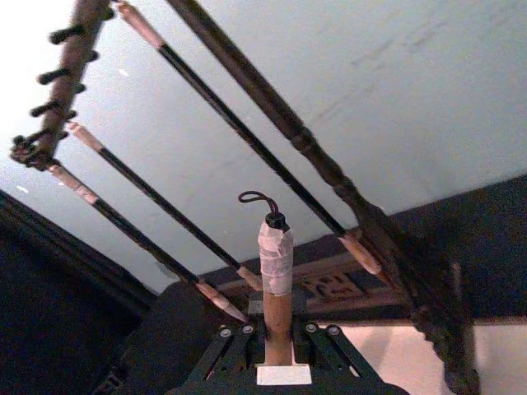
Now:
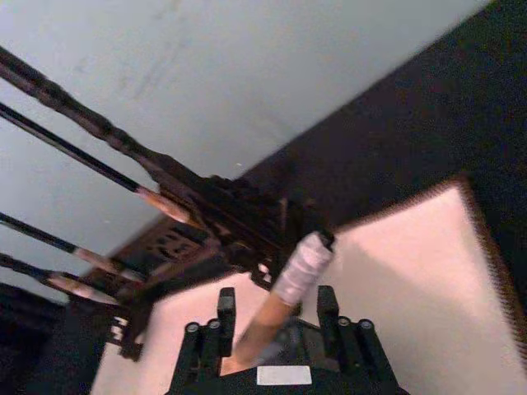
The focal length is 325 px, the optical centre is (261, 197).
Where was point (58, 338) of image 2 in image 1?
[151, 326]
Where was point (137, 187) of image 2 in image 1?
[344, 232]
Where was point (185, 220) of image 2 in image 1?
[376, 272]
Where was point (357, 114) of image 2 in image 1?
out of view
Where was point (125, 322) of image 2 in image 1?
hidden
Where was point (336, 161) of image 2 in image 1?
[520, 235]
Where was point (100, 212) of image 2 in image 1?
[222, 223]
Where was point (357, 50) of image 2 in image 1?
out of view
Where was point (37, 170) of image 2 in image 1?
[183, 176]
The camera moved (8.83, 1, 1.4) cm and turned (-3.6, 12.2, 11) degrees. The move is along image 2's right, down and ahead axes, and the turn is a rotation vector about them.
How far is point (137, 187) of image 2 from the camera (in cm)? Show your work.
In image 1: (344, 232)
Lens distortion: small
With the camera's turn undone = (344, 232) rotated by (3.6, -12.2, -11) degrees = (276, 201)
Disparity in x = 276 - 137 = 139 px
Pixels from centre = 276 - 261 = 15 px
Depth = (focal length * move right - pixels from centre * move ahead) / disparity = (325 * 8.83 - 15 * 1.4) / 139 = (2869.75 - 21) / 139 = 2848.75 / 139 = 20.5 cm
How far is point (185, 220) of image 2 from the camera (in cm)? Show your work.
In image 1: (376, 272)
Lens distortion: small
With the camera's turn undone = (376, 272) rotated by (3.6, -12.2, -11) degrees = (311, 232)
Disparity in x = 311 - 185 = 126 px
Pixels from centre = 311 - 261 = 50 px
Depth = (focal length * move right - pixels from centre * move ahead) / disparity = (325 * 8.83 - 50 * 1.4) / 126 = (2869.75 - 70) / 126 = 2799.75 / 126 = 22.2 cm
